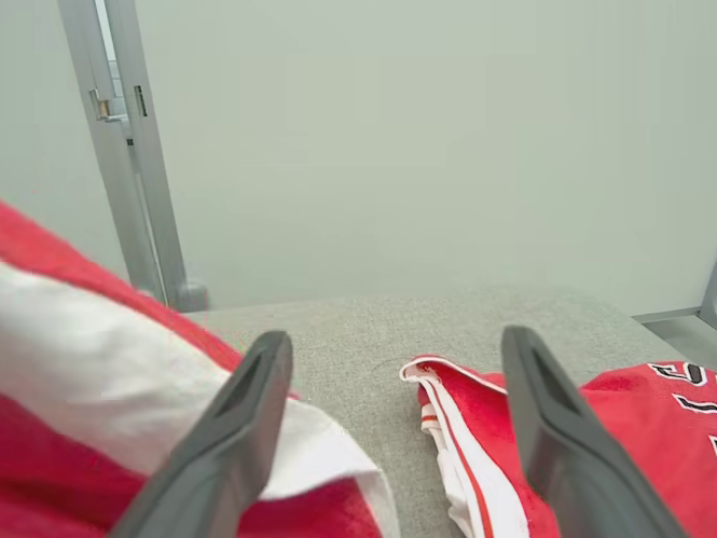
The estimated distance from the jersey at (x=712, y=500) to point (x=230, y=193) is 0.599 m.
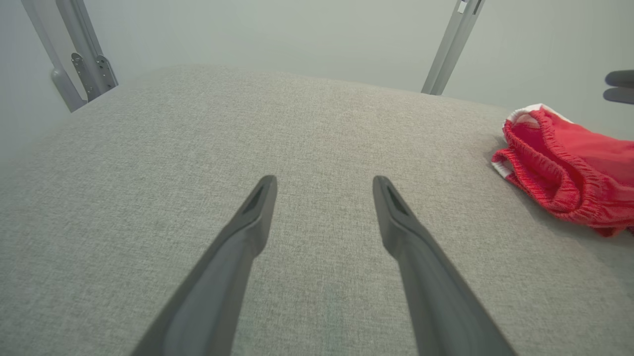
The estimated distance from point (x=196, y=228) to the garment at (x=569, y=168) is 0.291 m.
